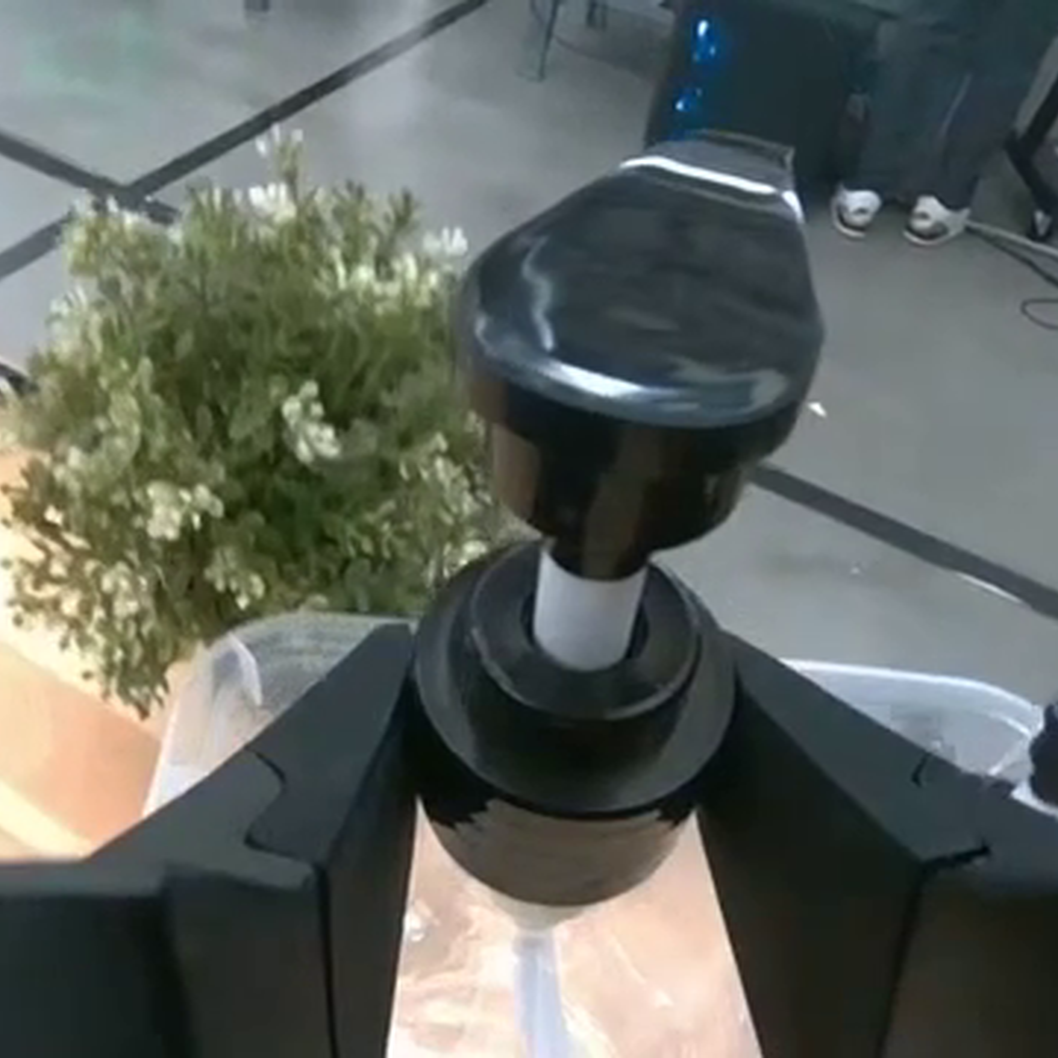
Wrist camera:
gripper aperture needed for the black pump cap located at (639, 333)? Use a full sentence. The span of the black pump cap located at (639, 333) from edge to edge is 27mm.
